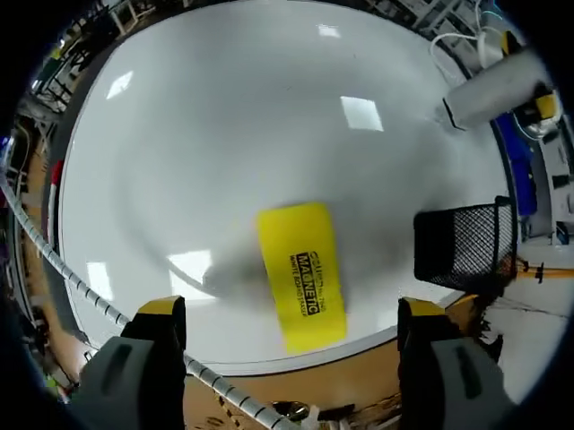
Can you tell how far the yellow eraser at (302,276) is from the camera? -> 123 millimeters
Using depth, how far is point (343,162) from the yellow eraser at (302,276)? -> 102 millimeters
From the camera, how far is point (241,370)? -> 135 millimeters
